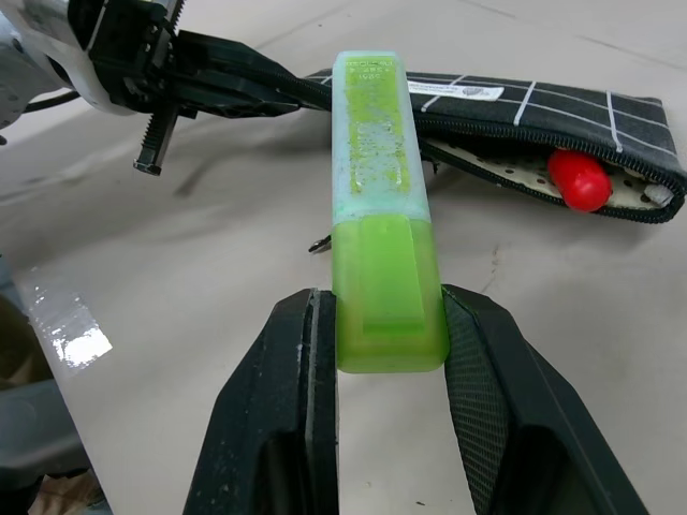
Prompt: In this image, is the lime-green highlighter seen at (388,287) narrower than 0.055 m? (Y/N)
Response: Y

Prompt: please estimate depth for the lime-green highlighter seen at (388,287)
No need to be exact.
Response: Roughly 0.09 m from the viewpoint.

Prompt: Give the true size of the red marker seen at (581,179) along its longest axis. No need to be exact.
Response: Maybe 0.03 m.

